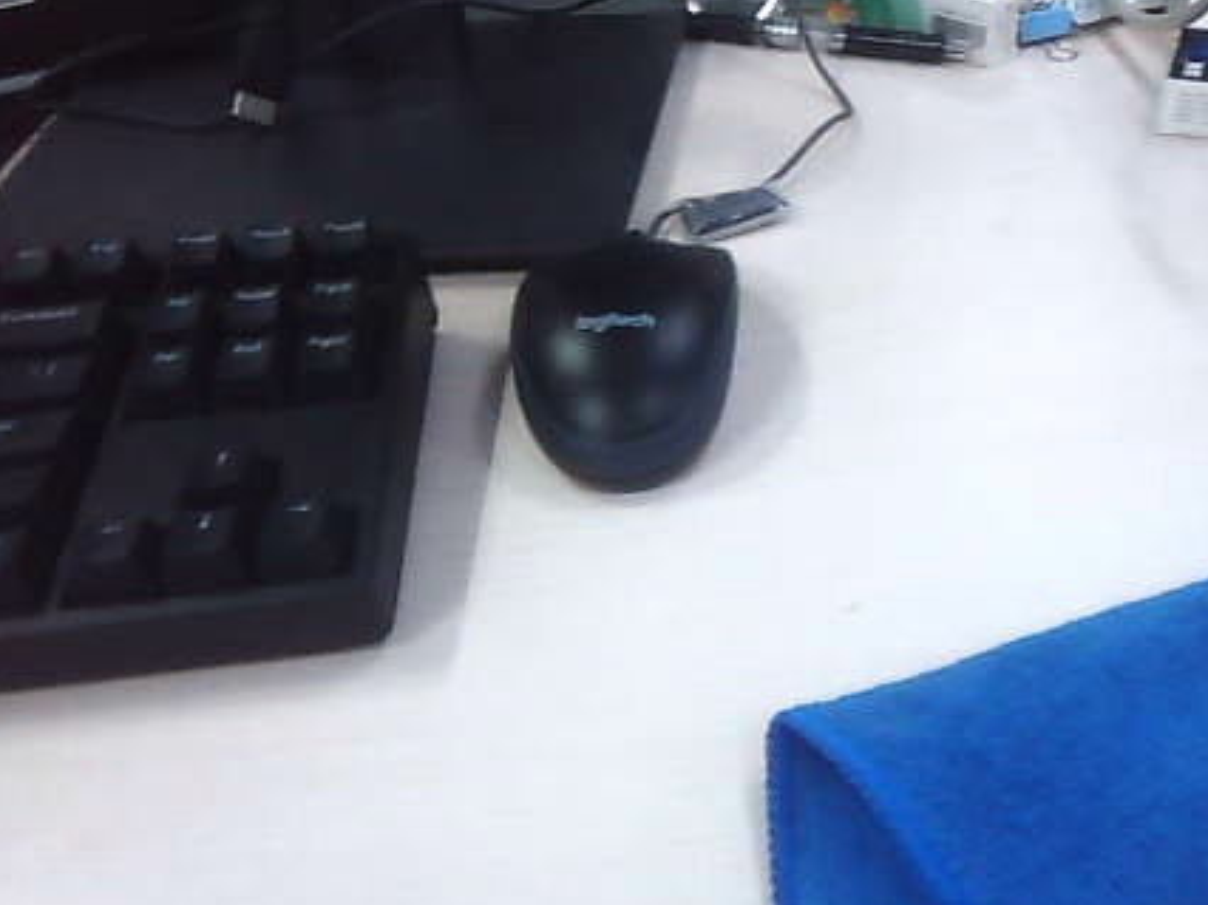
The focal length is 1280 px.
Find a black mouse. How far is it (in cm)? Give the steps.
Position in the image: (625, 327)
Endpoints: (511, 346), (731, 376)
Apparent size = √((731 − 511)² + (376 − 346)²) = 222 px
Actual size ≈ 5.8 cm
Distance = focal length × actual size ÷ apparent size = 1280 × 5.8 ÷ 222 = 33.4 cm
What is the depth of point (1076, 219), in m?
0.441
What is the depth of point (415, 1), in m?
0.511
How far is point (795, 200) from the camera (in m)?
0.461
